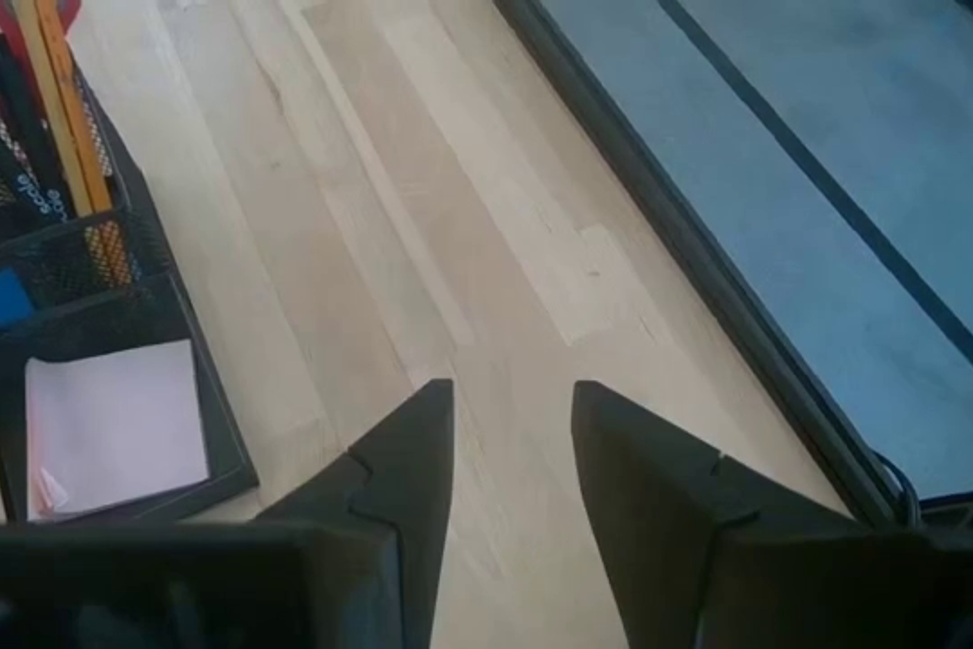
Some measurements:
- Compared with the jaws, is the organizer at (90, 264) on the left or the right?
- left
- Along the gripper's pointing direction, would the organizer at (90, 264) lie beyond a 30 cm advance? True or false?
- false
